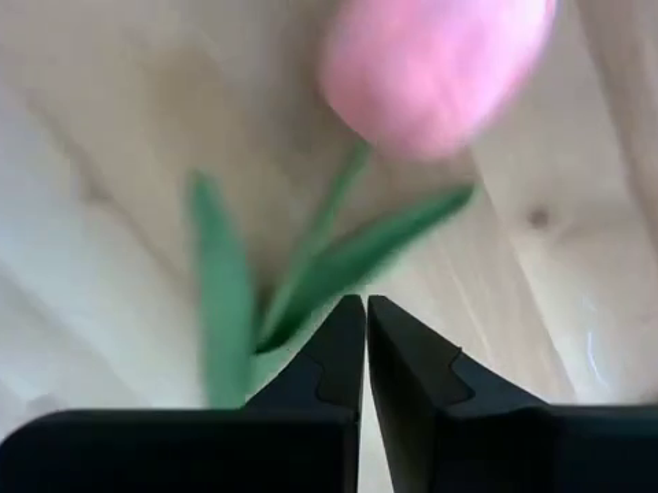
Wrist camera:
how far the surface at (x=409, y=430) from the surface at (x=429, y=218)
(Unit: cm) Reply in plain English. The surface at (x=409, y=430) and the surface at (x=429, y=218) sit about 6.4 cm from each other.
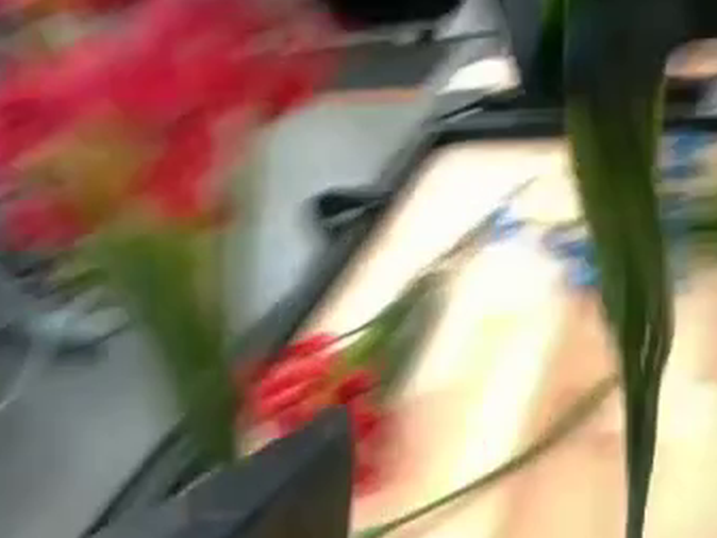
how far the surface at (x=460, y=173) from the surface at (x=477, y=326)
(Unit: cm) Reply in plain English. The surface at (x=460, y=173) and the surface at (x=477, y=326) sit about 22.0 cm from each other.
